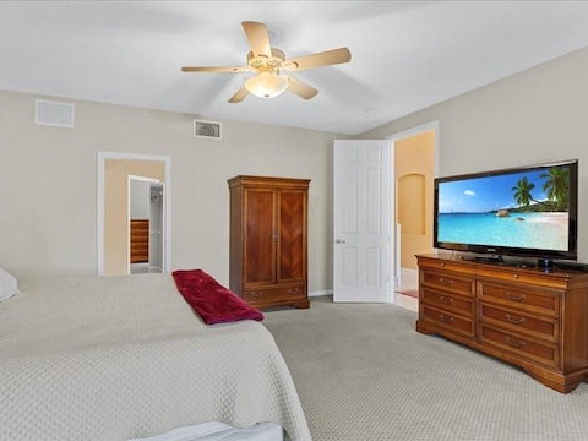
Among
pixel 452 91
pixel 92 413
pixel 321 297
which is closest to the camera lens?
pixel 92 413

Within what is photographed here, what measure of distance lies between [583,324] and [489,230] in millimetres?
943

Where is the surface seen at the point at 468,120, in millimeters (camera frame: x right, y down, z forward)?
(1876, -1079, 3846)

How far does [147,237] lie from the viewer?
7801 mm

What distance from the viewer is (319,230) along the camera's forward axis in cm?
543

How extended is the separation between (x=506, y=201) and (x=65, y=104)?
4.67 metres

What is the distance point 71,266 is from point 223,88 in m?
2.70

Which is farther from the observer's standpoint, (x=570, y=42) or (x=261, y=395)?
(x=570, y=42)

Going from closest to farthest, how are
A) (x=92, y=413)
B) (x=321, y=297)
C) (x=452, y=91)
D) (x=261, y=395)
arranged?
1. (x=92, y=413)
2. (x=261, y=395)
3. (x=452, y=91)
4. (x=321, y=297)

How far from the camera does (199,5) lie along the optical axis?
2254mm

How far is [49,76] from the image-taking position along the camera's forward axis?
129 inches

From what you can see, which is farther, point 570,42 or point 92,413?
point 570,42

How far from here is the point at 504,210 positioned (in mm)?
3078

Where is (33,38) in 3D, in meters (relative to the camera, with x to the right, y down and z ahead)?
(-2.02, -1.41, 2.59)

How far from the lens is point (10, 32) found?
2.51 m

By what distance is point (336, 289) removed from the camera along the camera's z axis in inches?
197

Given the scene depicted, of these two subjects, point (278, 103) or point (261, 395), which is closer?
point (261, 395)

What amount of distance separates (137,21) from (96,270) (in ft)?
9.50

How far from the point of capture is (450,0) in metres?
2.29

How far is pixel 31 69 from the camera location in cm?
311

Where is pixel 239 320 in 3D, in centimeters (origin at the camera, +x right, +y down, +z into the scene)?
(-28, 51, 177)

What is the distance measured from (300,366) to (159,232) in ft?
16.8

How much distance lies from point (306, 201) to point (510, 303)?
2617mm
